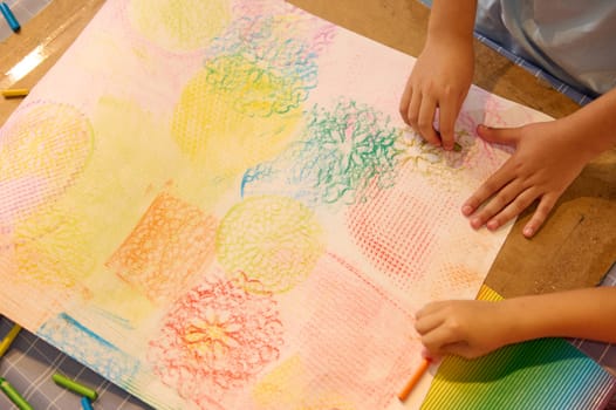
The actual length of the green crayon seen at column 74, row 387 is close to 5 cm.
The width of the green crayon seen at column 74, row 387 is 1 cm.
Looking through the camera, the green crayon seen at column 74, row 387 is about 92 cm away.
